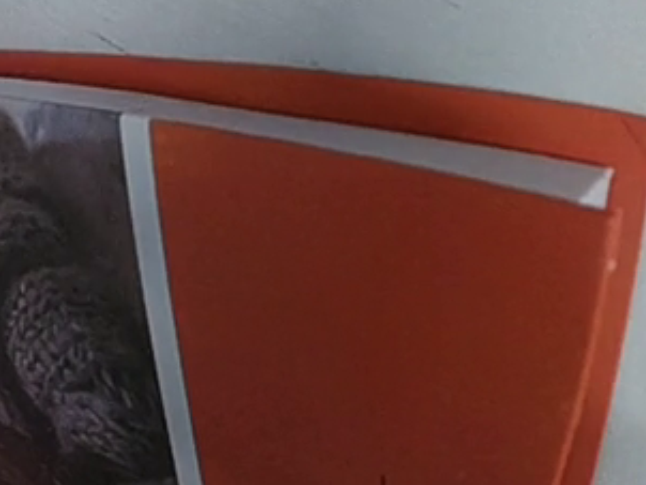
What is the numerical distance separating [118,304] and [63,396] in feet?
0.087

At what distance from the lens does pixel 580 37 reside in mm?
92

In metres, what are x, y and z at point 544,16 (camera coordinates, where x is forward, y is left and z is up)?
(0.094, -0.030, 0.031)

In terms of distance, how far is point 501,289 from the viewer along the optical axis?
6.6 cm

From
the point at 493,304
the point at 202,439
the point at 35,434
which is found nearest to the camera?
the point at 493,304

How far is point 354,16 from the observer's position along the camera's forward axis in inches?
4.27

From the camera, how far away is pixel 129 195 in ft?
0.284

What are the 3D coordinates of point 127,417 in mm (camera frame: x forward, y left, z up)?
(101, 29, -25)

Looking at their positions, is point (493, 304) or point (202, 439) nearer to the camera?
point (493, 304)

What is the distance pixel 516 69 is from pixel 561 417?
0.053m

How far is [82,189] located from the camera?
0.300ft

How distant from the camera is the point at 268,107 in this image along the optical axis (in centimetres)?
12.0

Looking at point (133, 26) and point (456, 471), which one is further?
point (133, 26)

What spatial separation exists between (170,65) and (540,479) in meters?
0.098

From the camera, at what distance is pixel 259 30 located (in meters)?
0.118

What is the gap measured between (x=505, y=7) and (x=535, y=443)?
2.39 inches

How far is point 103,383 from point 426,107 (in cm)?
6.2

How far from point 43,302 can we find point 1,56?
82mm

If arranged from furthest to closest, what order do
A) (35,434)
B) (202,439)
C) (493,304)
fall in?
1. (35,434)
2. (202,439)
3. (493,304)

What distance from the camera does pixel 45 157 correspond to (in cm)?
9.4

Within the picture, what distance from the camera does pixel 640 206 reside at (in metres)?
0.093

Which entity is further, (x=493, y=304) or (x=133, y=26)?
(x=133, y=26)

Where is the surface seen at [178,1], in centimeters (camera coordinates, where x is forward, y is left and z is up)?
(12.6, 2.7, 4.3)
